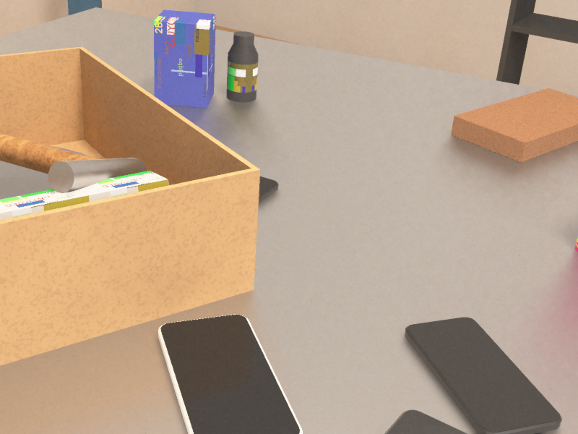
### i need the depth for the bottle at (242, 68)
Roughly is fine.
1175 mm

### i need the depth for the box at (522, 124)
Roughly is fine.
1107 mm

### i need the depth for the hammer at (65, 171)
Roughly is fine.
678 mm

